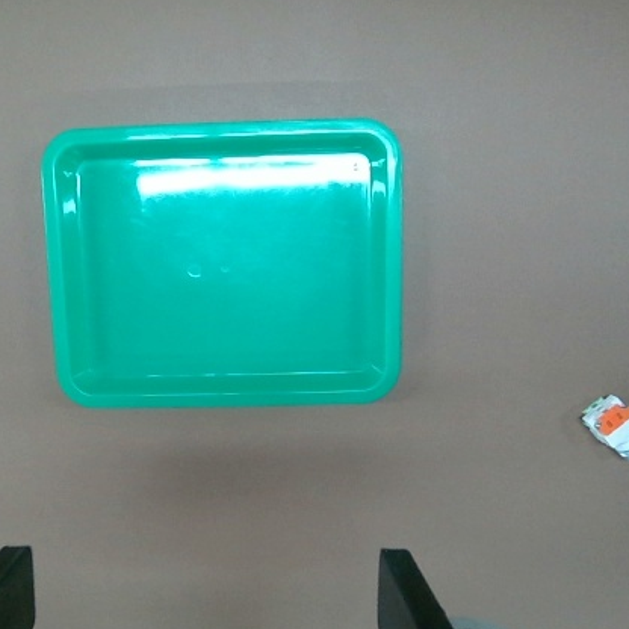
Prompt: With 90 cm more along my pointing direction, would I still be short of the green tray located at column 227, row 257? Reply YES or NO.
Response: NO.

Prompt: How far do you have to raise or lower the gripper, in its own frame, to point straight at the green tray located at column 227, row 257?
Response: Up: 10.7 cm.

